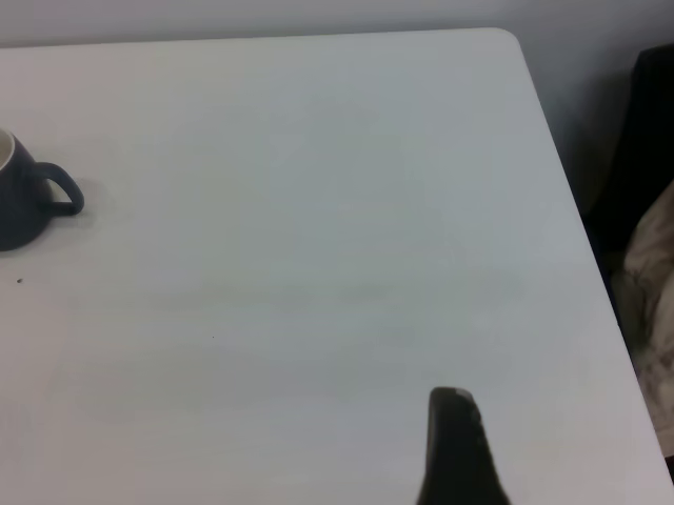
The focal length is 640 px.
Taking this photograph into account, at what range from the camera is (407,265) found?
576 mm

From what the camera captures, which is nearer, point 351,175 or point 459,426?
point 459,426

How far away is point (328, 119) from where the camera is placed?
68.1 cm

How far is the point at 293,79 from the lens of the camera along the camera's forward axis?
717 mm

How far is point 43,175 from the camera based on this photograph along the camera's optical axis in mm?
561

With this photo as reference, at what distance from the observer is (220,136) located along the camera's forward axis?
0.669 meters

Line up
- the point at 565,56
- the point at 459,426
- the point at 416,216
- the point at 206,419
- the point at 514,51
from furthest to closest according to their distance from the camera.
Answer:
1. the point at 565,56
2. the point at 514,51
3. the point at 416,216
4. the point at 206,419
5. the point at 459,426

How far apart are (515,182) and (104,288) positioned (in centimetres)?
39.7

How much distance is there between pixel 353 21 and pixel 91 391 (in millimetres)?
525

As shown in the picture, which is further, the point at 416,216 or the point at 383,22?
the point at 383,22

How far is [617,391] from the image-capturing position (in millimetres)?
507

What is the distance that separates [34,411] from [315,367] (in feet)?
0.725

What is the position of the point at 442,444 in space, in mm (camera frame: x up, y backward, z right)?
(-30, -103, 18)

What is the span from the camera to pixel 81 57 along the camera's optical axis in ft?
2.432

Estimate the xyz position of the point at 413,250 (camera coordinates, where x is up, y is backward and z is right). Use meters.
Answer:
(0.006, -0.584, 0.075)

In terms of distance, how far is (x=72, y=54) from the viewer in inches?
29.34

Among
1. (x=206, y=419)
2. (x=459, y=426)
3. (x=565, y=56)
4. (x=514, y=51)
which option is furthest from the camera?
(x=565, y=56)

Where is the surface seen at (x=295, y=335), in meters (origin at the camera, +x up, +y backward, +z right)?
(-0.065, -0.538, -0.030)

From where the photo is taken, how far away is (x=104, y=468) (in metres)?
0.477

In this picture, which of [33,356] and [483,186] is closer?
[33,356]

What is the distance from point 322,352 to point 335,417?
0.056 metres

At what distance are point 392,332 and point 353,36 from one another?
1.292 feet

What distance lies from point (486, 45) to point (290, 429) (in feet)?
1.644
